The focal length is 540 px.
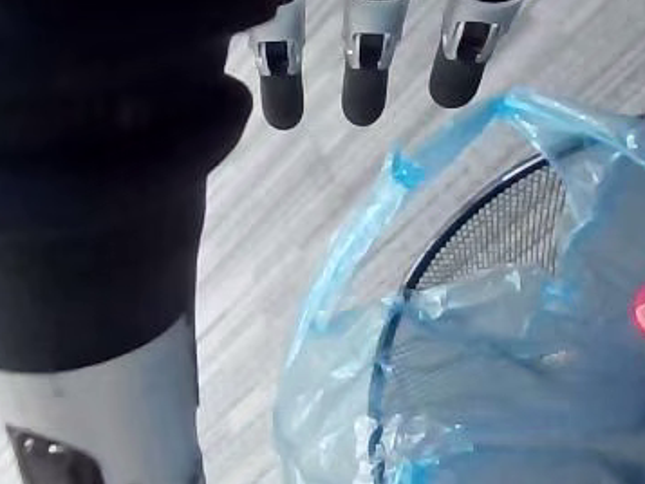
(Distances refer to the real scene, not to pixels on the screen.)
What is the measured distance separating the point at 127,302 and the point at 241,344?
0.81m

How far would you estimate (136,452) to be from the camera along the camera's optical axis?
0.273ft

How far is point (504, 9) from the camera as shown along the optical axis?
0.14m

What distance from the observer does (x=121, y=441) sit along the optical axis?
0.255 ft

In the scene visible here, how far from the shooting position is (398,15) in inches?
6.51

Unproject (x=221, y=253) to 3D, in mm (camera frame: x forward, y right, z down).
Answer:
(1053, -199, 20)

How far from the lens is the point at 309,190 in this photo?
914 millimetres

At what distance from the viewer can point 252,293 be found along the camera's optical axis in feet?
2.94

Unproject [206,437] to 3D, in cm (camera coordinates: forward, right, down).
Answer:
(80.4, -17.0, 28.3)

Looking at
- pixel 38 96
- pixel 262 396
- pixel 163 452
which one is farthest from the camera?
pixel 262 396

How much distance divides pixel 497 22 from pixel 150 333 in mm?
130

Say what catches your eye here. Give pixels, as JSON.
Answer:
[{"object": "bag", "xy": [454, 392]}]

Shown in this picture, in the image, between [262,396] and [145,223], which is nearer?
[145,223]

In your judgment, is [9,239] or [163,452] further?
[163,452]

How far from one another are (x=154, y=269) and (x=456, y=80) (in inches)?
5.61

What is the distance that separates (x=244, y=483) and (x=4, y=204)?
28.84 inches

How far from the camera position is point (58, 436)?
72 mm

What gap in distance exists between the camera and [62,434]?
0.07 m
